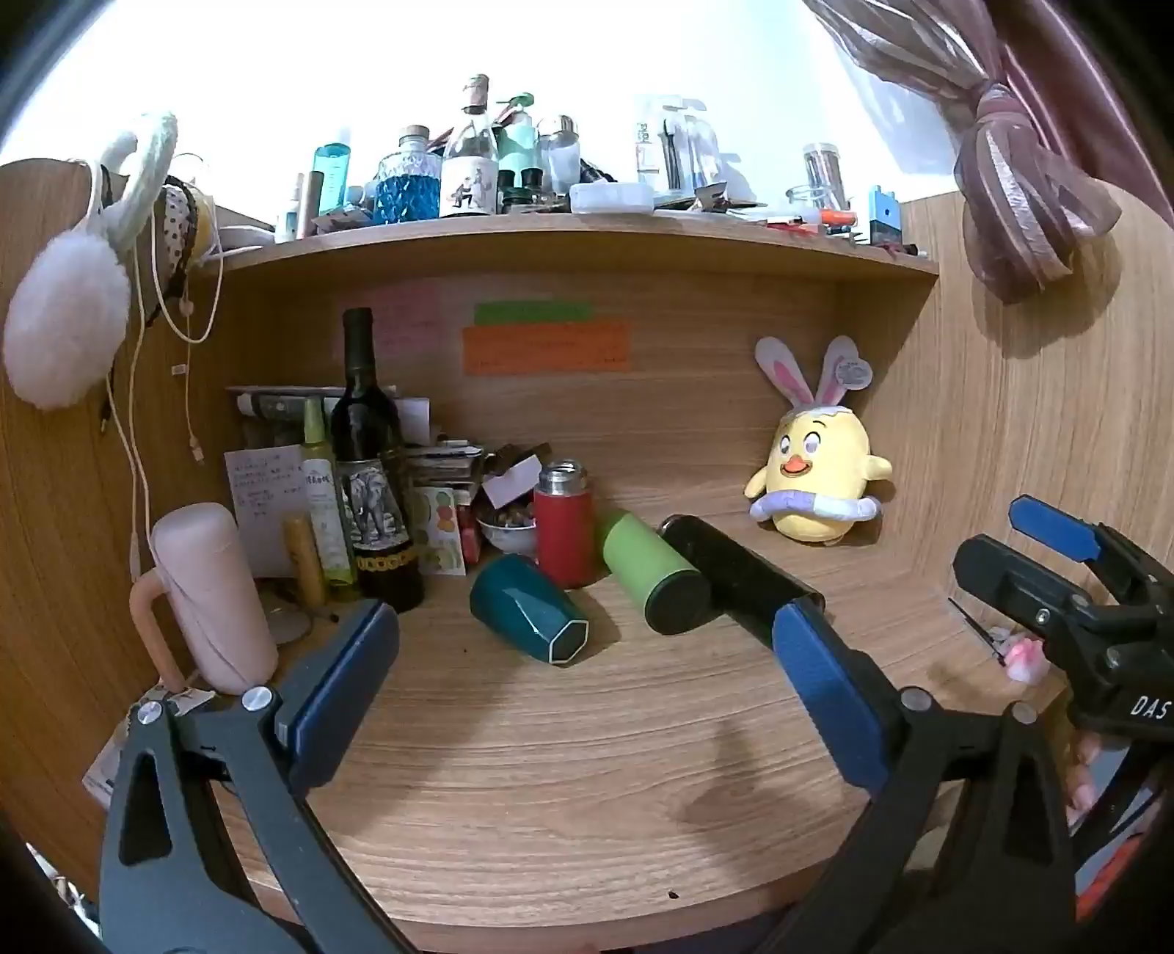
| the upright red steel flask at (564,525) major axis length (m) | 0.135 |
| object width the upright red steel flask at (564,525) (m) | 0.060 |
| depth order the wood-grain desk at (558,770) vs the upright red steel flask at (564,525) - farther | upright red steel flask |
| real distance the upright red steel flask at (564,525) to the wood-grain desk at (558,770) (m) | 0.245 |
